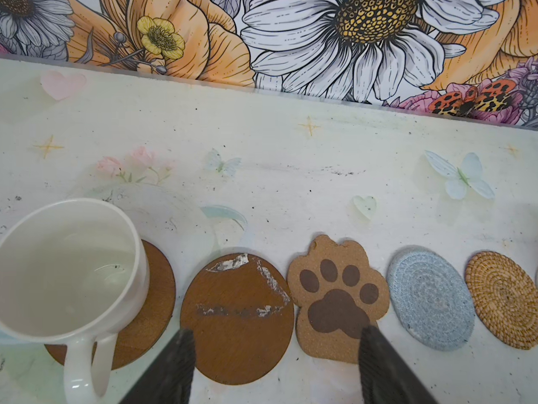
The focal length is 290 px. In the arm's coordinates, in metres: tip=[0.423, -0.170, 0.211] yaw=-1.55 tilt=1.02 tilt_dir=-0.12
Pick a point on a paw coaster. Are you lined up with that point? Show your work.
Paw coaster: at (338, 289)
Where the gripper would land if it went straight down: (235, 358)
Error right in the picture ≈ 0.107 m
Error up in the picture ≈ 0.061 m
Picture right, in the arm's axes = (cos(yaw), sin(yaw)) = (cos(-1.55), sin(-1.55)) = (0.021, -1.000)
Picture up, in the arm's axes = (-sin(yaw), cos(yaw)) = (1.000, 0.021)
Move = error right × picture right + error up × picture up = 0.107 × (0.021, -1.000) + 0.061 × (1.000, 0.021) = (0.063, -0.106) m
Target = tip + move = (0.423, -0.170) + (0.063, -0.106) = (0.486, -0.276) m
Length of the move = √(0.063² + (-0.106)²) = 0.123 m
Lined up (within 0.02 m)? 0.123 ≥ 0.02, so no
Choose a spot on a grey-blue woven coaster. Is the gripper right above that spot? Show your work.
Grey-blue woven coaster: at (432, 301)
Where the gripper would land if it went straight down: (235, 358)
Error right in the picture ≈ 0.221 m
Error up in the picture ≈ 0.051 m
Picture right, in the arm's axes = (cos(yaw), sin(yaw)) = (cos(-1.55), sin(-1.55)) = (0.021, -1.000)
Picture up, in the arm's axes = (-sin(yaw), cos(yaw)) = (1.000, 0.021)
Move = error right × picture right + error up × picture up = 0.221 × (0.021, -1.000) + 0.051 × (1.000, 0.021) = (0.056, -0.220) m
Target = tip + move = (0.423, -0.170) + (0.056, -0.220) = (0.479, -0.390) m
Length of the move = √(0.056² + (-0.220)²) = 0.227 m
Lined up (within 0.02 m)? 0.227 ≥ 0.02, so no
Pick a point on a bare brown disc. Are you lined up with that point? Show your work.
Bare brown disc: at (142, 332)
Where the gripper would land if it went straight down: (235, 358)
Error right in the picture ≈ -0.082 m
Error up in the picture ≈ 0.019 m
Picture right, in the arm's axes = (cos(yaw), sin(yaw)) = (cos(-1.55), sin(-1.55)) = (0.021, -1.000)
Picture up, in the arm's axes = (-sin(yaw), cos(yaw)) = (1.000, 0.021)
Move = error right × picture right + error up × picture up = -0.082 × (0.021, -1.000) + 0.019 × (1.000, 0.021) = (0.017, 0.082) m
Target = tip + move = (0.423, -0.170) + (0.017, 0.082) = (0.440, -0.088) m
Length of the move = √(0.017² + 0.082²) = 0.084 m
Lined up (within 0.02 m)? 0.084 ≥ 0.02, so no
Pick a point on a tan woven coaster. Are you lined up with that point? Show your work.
Tan woven coaster: at (509, 305)
Where the gripper would land if it went straight down: (235, 358)
Error right in the picture ≈ 0.330 m
Error up in the picture ≈ 0.051 m
Picture right, in the arm's axes = (cos(yaw), sin(yaw)) = (cos(-1.55), sin(-1.55)) = (0.021, -1.000)
Picture up, in the arm's axes = (-sin(yaw), cos(yaw)) = (1.000, 0.021)
Move = error right × picture right + error up × picture up = 0.330 × (0.021, -1.000) + 0.051 × (1.000, 0.021) = (0.058, -0.329) m
Target = tip + move = (0.423, -0.170) + (0.058, -0.329) = (0.481, -0.499) m
Length of the move = √(0.058² + (-0.329)²) = 0.334 m
Lined up (within 0.02 m)? 0.334 ≥ 0.02, so no
